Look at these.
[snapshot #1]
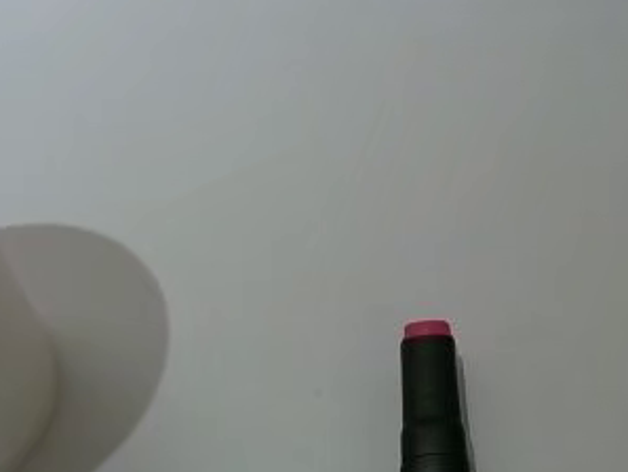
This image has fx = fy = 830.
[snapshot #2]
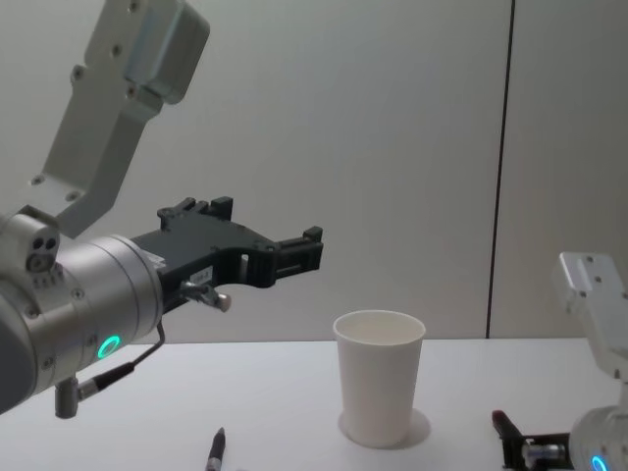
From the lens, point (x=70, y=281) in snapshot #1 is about 26.9cm away.
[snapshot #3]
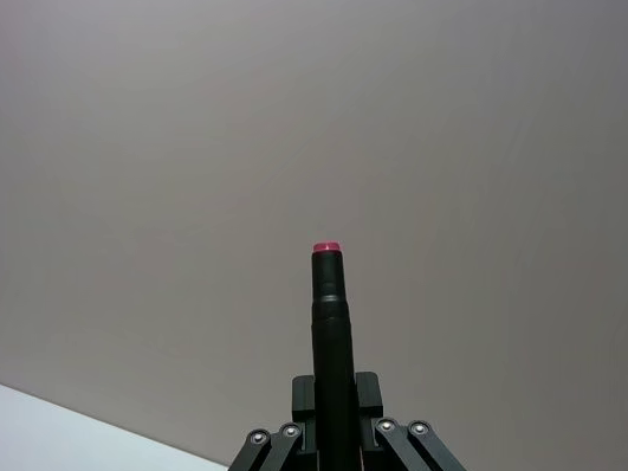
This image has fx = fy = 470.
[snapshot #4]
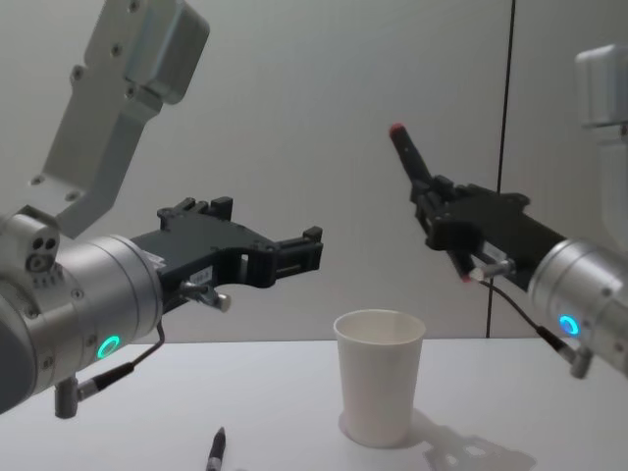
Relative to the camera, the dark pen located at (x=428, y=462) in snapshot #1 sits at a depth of 17.5cm.
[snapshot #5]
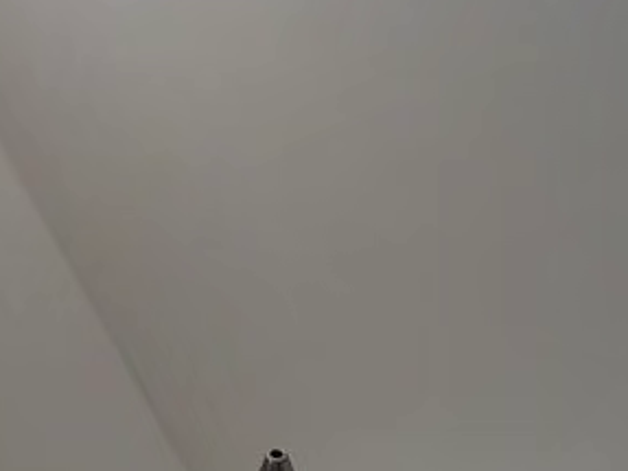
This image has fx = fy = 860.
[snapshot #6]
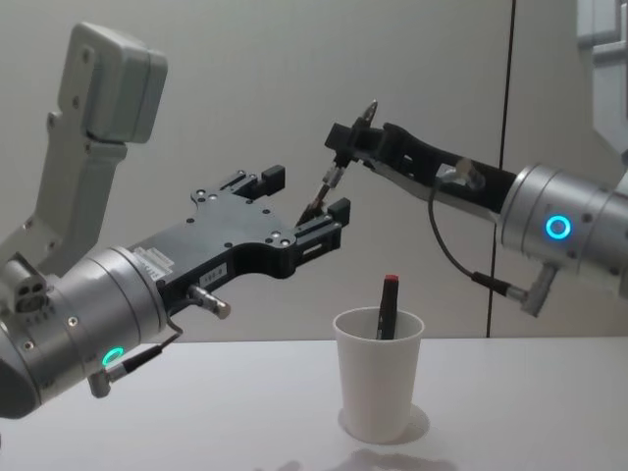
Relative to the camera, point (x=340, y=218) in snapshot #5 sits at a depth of 58.5cm.
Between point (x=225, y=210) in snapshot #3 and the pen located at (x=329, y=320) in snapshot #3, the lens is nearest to the pen located at (x=329, y=320) in snapshot #3.
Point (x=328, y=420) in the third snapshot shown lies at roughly 14.7cm from the camera.
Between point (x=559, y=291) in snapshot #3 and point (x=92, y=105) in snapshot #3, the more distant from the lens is point (x=92, y=105) in snapshot #3.
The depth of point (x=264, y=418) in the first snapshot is 23.5cm.
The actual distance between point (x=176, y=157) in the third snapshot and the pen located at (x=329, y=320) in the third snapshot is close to 41.4cm.
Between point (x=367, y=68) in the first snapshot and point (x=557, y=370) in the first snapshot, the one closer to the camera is point (x=557, y=370) in the first snapshot.
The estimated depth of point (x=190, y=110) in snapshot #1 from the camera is 30.2cm.
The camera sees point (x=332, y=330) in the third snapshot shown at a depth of 16.2cm.
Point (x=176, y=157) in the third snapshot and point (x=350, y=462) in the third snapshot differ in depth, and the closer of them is point (x=350, y=462) in the third snapshot.
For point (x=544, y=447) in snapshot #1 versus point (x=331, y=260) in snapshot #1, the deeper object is point (x=331, y=260) in snapshot #1.
